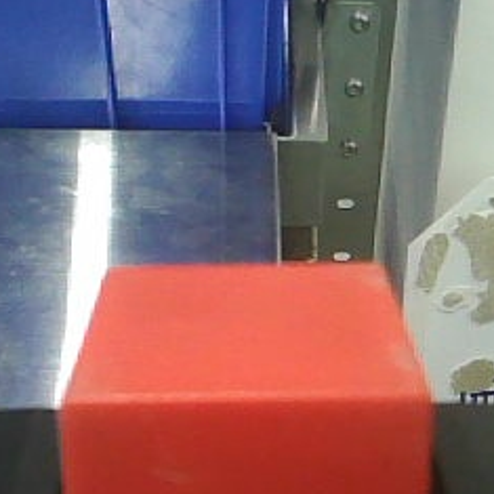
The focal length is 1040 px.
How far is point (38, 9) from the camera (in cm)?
55.5
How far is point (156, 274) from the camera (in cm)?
12.0
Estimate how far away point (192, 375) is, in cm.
9.6
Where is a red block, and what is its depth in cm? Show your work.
Position in the image: (247, 413)
Opposite edges: (64, 482), (429, 482)
Span in pixels = 429 - 64 = 365 px
Physical span ≈ 3.3 cm
Depth = focal length · physical span / span in pixels = 1040 · 3.3 / 365 = 9.4 cm
